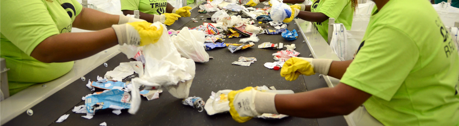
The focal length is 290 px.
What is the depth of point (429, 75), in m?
0.910
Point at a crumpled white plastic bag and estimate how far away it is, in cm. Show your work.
Position in the image: (162, 70)
Edge pixels: (130, 112), (175, 48)
Apparent size = √((175 − 130)² + (112 − 48)²) = 78 px
Physical size ≈ 31.3 cm
Distance = focal length × physical size / apparent size = 290 × 31.3 / 78 = 116.4 cm
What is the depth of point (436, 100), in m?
0.943
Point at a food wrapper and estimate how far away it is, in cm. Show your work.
Position in the image: (108, 100)
Edge pixels: (85, 104), (130, 97)
Apparent size = √((130 − 85)² + (104 − 97)²) = 46 px
Physical size ≈ 20.5 cm
Distance = focal length × physical size / apparent size = 290 × 20.5 / 46 = 129.2 cm
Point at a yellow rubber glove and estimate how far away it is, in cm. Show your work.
Position in the image: (137, 33)
Edge pixels: (114, 32), (162, 34)
Apparent size = √((162 − 114)² + (34 − 32)²) = 48 px
Physical size ≈ 19.1 cm
Distance = focal length × physical size / apparent size = 290 × 19.1 / 48 = 115.4 cm
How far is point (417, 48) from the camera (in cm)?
83.8
